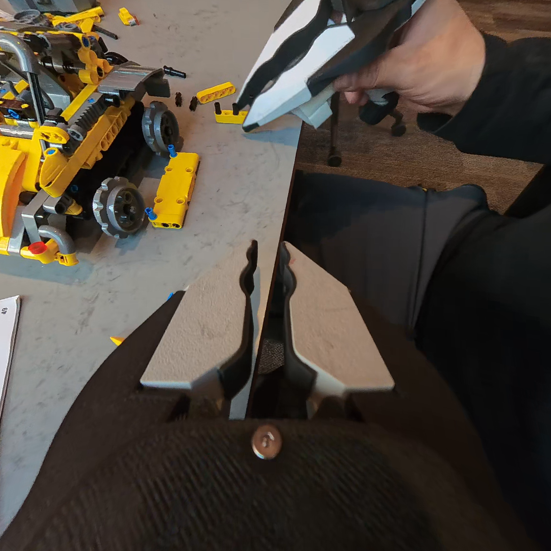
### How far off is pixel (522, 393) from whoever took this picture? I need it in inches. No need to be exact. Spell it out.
six inches

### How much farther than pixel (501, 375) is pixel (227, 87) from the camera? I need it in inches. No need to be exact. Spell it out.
three inches

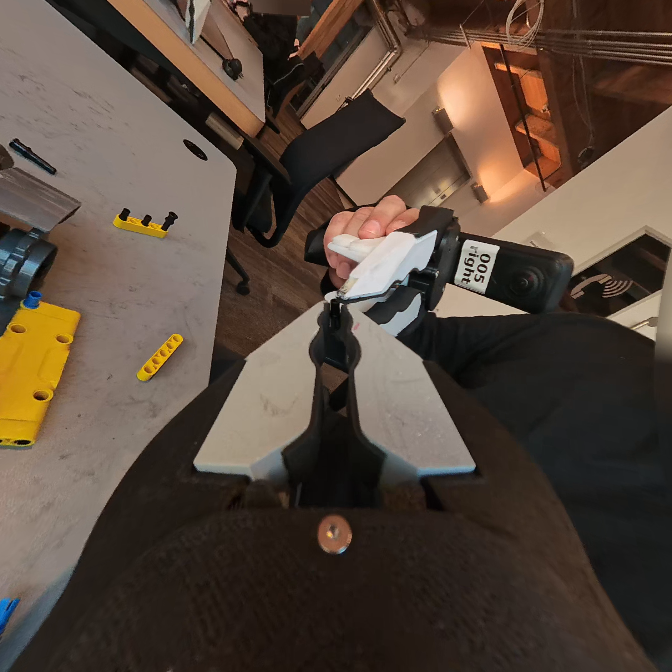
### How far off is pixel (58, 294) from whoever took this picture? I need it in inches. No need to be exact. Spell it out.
six inches

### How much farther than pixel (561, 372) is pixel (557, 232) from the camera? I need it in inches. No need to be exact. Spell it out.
eighty-two inches

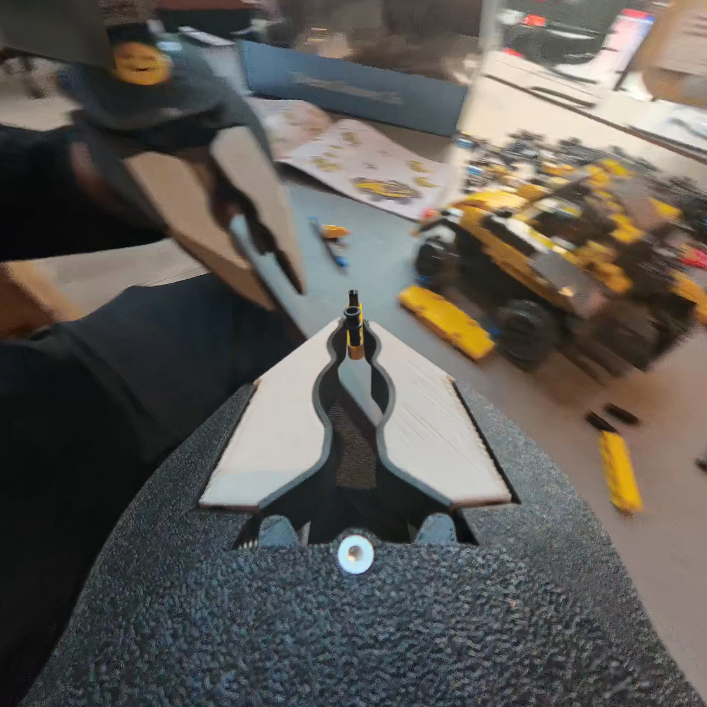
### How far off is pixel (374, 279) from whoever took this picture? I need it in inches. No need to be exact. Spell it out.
ten inches

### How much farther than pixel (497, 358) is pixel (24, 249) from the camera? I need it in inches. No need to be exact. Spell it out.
two inches

